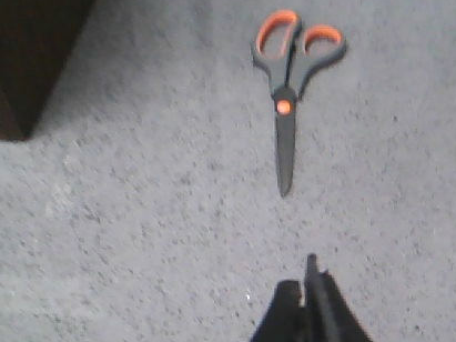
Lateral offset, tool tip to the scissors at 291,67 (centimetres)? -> left 1.2
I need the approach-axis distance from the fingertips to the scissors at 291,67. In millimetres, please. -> 354
